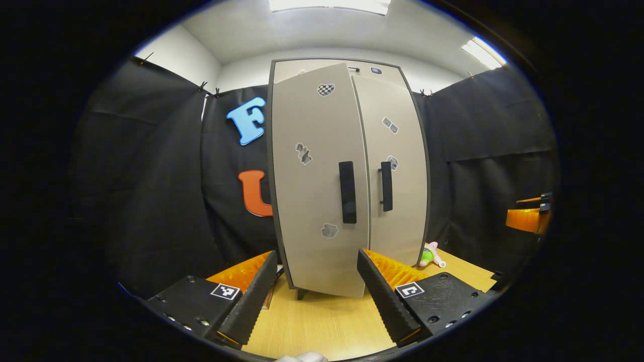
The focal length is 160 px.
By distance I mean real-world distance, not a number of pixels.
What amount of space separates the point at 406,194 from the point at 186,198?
3.155 ft

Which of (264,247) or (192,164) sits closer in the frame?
(192,164)

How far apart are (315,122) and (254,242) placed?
0.891 m

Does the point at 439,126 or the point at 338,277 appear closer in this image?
the point at 338,277

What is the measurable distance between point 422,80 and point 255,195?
5.301ft

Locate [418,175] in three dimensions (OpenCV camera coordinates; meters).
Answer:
(0.284, -0.026, 0.405)

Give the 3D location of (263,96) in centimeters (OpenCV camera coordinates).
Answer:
(-38.0, -66.1, 87.6)

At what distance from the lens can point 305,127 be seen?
14.11 inches

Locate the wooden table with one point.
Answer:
[322, 327]

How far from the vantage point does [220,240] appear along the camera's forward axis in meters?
0.832

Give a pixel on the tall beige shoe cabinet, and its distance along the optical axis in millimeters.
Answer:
(322, 165), 354 millimeters

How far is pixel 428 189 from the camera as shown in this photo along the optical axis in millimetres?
426

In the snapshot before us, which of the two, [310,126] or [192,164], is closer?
[310,126]

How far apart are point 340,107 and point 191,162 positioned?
0.837m

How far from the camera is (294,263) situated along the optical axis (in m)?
0.408

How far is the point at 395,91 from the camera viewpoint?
371mm

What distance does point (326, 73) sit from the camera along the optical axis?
32.3 centimetres

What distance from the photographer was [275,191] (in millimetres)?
403

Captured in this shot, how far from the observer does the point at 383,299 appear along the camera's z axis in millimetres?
68
